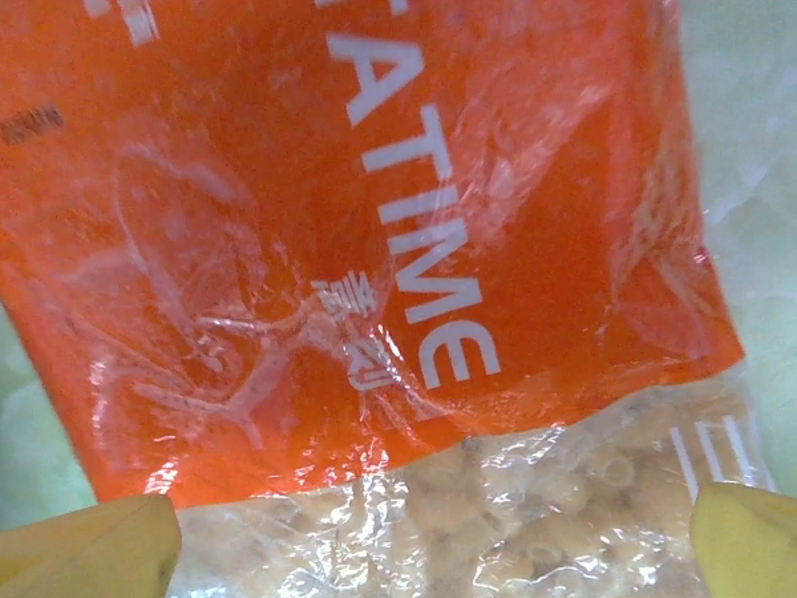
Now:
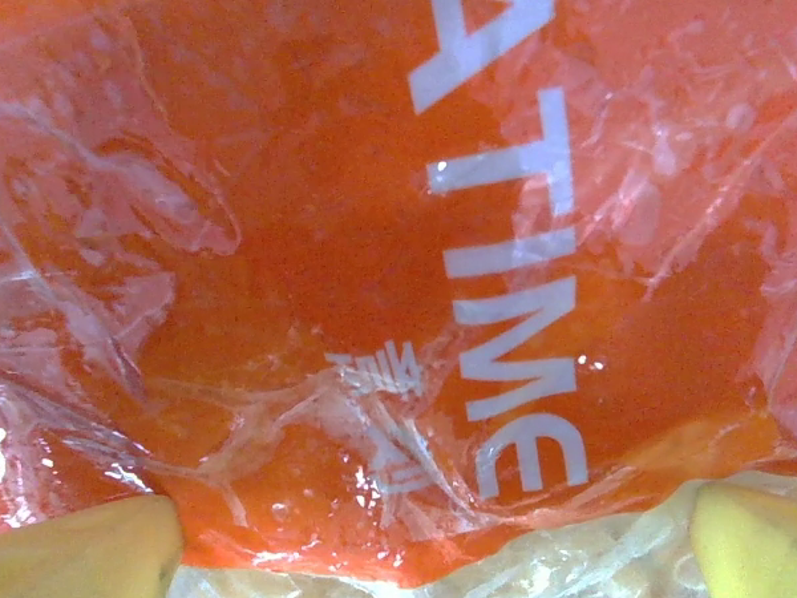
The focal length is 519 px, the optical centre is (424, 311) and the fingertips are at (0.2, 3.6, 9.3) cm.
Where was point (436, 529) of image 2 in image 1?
[399, 418]
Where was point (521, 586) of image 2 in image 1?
[484, 489]
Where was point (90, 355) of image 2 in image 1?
[163, 308]
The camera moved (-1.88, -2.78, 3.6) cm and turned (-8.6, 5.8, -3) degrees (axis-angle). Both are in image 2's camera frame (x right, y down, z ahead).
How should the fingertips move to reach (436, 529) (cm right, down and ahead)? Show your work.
Same point in image 1: (399, 418)
Lens distortion: small
Without the rotation = (399, 418) rotated by (8.6, -5.8, 3) degrees = (343, 337)
Shift in y = 337 - 529 = -192 px
Pixels from centre = 337 - 311 = 26 px
Depth = (focal length * move down - pixels from centre * move ahead) / shift = (519 * (-2.78) - 26 * 3.6) / (-192) = (-1442.82 - 93.6) / (-192) = -1536.42 / (-192) = 8.0 cm
Right of the camera = (x - centre x) * depth / focal length = (436 - 424) * 8.0 / 519 = 0.2 cm
Down from the camera = (y - centre y) * depth / focal length = (529 - 311) * 8.0 / 519 = 3.4 cm
From the fingertips = (right, down, depth) - fingertips = (0.2, 3.4, 8.0) - (0.2, 3.6, 9.3) = (0.0, -0.2, -1.3) cm
Between the fingers? yes
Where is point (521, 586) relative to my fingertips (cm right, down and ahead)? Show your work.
Same point in image 1: (484, 489)
Lens distortion: small
Without the rotation = (484, 489) rotated by (8.6, -5.8, 3) degrees = (423, 406)
Shift in y = 406 - 586 = -180 px
Pixels from centre = 406 - 311 = 95 px
Depth = (focal length * move down - pixels from centre * move ahead) / shift = (519 * (-2.78) - 95 * 3.6) / (-180) = (-1442.82 - 342) / (-180) = -1784.82 / (-180) = 9.9 cm
Right of the camera = (x - centre x) * depth / focal length = (521 - 424) * 9.9 / 519 = 1.9 cm
Down from the camera = (y - centre y) * depth / focal length = (586 - 311) * 9.9 / 519 = 5.2 cm
From the fingertips = (right, down, depth) - fingertips = (1.9, 5.2, 9.9) - (0.2, 3.6, 9.3) = (1.7, 1.6, 0.6) cm
Between the fingers? maybe
